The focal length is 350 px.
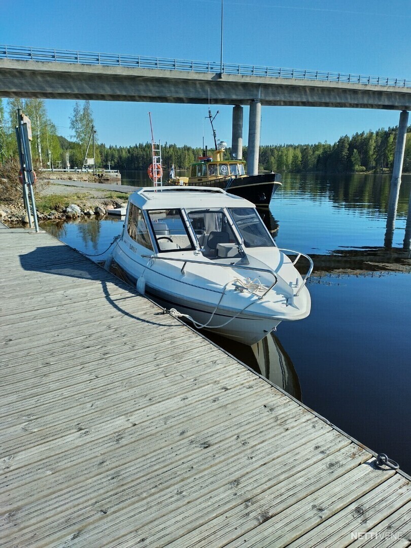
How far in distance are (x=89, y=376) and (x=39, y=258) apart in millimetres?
6446

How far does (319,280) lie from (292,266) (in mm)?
4790

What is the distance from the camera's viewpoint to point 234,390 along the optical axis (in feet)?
12.1

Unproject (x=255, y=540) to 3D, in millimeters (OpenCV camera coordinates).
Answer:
(312, 1649, 2150)

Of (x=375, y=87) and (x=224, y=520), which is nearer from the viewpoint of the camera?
(x=224, y=520)

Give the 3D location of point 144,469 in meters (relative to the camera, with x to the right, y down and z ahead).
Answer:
(-0.47, 1.50, 2.67)

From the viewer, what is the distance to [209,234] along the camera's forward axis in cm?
729

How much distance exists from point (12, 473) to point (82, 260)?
6955mm

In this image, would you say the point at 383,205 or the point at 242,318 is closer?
the point at 242,318

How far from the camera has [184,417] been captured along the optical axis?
10.7 feet

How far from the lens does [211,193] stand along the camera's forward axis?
8.04 metres

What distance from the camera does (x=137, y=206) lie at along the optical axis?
754cm

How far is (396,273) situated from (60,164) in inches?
2675

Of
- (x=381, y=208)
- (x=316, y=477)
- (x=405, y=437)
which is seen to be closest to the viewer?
(x=316, y=477)

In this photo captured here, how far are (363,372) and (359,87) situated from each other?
1505 inches

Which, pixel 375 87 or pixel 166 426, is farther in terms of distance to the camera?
pixel 375 87

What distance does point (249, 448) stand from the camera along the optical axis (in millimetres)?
2871

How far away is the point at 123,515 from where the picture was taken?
7.57 feet

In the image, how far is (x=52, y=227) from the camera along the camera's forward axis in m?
19.2

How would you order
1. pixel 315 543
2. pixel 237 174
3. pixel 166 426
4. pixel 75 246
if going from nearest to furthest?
pixel 315 543 < pixel 166 426 < pixel 75 246 < pixel 237 174

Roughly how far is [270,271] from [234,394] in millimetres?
2135

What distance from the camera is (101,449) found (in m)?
2.88

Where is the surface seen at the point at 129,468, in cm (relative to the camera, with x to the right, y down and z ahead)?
(-59, 150, 268)
